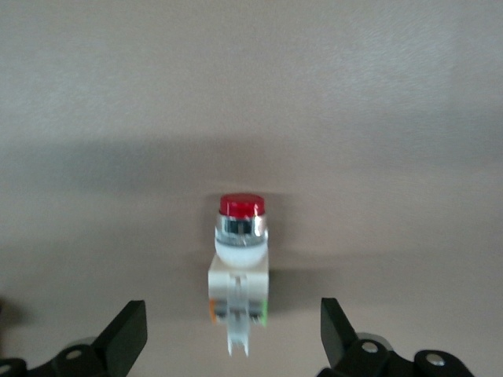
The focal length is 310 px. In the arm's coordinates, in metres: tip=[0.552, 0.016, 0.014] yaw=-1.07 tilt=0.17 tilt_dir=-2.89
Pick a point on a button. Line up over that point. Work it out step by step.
Button: at (240, 259)
Where the gripper would land: (234, 306)
Error right in the image: about 0.003 m
Error up in the image: about 0.029 m
Image right, in the arm's axes = (cos(yaw), sin(yaw)) = (cos(-1.07), sin(-1.07)) = (0.480, -0.877)
Image up, in the arm's axes = (-sin(yaw), cos(yaw)) = (0.877, 0.480)
Move = error right * image right + error up * image up = 0.003 * (0.480, -0.877) + 0.029 * (0.877, 0.480) = (0.027, 0.011) m
Goal = tip + move = (0.552, 0.016) + (0.027, 0.011) = (0.579, 0.027) m
Distance to move = sqrt(0.027^2 + 0.011^2) = 0.029 m
Already lined up (within 0.02 m)? 0.029 >= 0.02, so no
